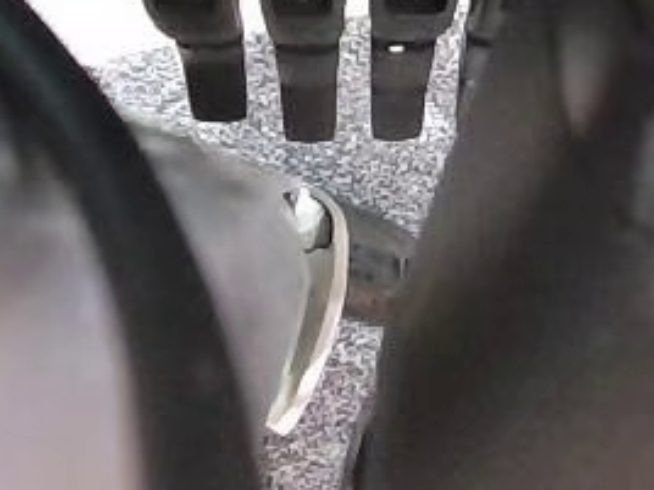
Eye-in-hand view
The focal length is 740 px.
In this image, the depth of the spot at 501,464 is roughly 7.5 cm.
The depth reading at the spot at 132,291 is 8.2 cm.
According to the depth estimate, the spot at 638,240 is 5.4 cm from the camera.
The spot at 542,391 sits 6.7 cm from the camera.
